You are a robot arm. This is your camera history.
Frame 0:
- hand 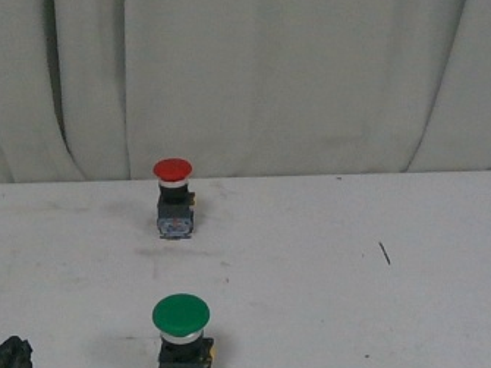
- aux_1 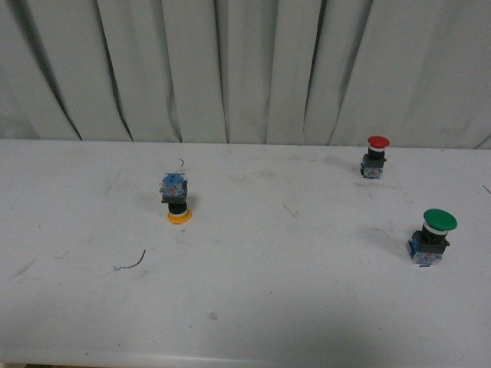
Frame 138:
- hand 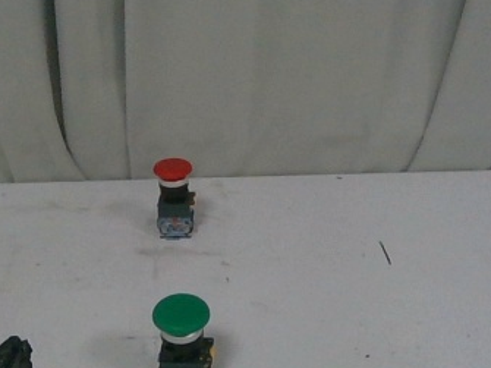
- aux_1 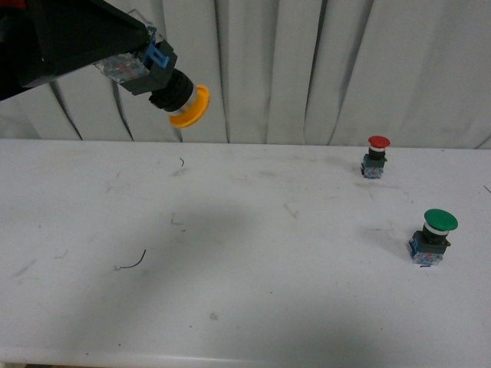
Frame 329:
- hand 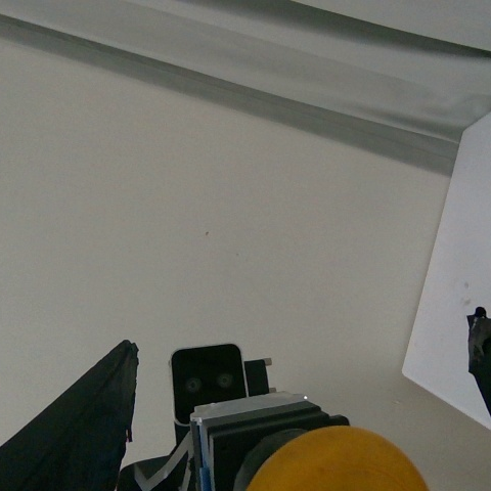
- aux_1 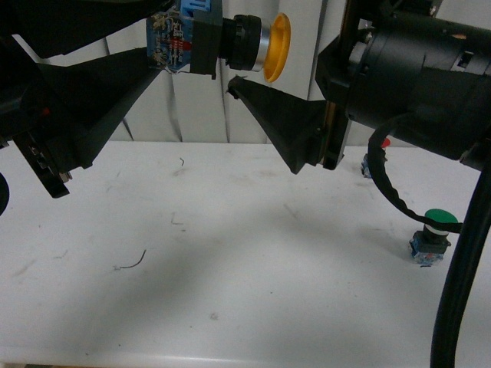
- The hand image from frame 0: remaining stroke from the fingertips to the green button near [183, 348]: 22 cm
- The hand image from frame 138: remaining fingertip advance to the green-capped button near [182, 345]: 21 cm
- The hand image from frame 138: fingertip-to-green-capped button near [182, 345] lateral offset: left: 2 cm
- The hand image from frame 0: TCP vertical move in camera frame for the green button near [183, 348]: down
